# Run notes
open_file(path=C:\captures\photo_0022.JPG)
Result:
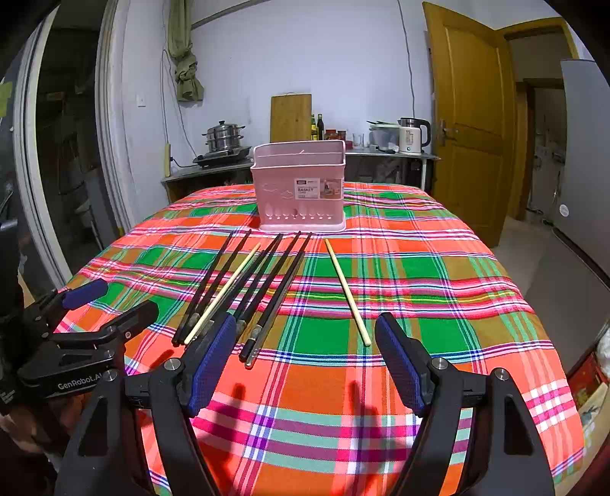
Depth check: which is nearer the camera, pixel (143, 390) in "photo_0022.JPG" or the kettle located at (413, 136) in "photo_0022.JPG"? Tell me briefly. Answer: That would be pixel (143, 390) in "photo_0022.JPG".
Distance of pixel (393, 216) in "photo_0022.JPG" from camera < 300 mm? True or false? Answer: False.
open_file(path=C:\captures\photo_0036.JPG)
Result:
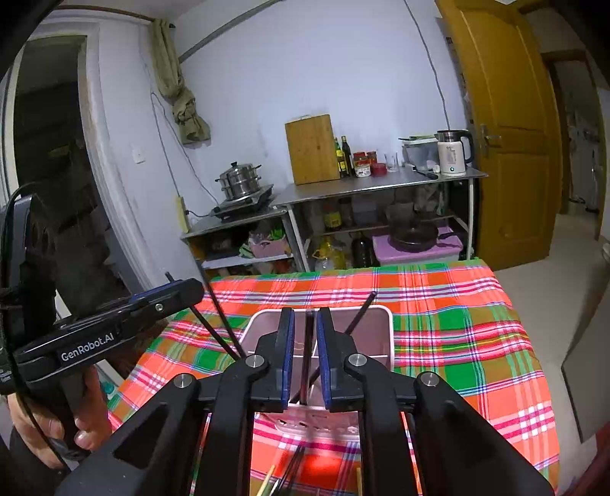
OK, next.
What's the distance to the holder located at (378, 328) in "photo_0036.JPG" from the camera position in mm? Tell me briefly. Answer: It's about 221 mm away.
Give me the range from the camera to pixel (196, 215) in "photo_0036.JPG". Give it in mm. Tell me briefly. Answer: Looks like 1520 mm.
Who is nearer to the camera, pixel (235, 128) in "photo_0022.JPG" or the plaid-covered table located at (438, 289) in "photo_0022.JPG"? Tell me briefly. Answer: Should be the plaid-covered table located at (438, 289) in "photo_0022.JPG".
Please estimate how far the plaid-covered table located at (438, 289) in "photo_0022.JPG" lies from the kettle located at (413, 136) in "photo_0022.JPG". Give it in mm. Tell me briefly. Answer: 1308 mm or so.
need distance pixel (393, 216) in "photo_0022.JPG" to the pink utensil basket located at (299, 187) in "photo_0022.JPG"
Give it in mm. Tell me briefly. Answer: About 187 mm apart.
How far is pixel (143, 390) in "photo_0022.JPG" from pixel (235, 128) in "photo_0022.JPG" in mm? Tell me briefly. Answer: They're about 1663 mm apart.
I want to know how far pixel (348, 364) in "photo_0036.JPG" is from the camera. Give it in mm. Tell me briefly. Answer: It's about 75 mm away.
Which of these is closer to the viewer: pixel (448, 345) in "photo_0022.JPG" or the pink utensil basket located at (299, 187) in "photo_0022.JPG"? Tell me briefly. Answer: Pixel (448, 345) in "photo_0022.JPG" is the nearer one.
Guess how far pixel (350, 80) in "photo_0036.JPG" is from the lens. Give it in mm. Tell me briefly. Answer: 1180 mm or so.
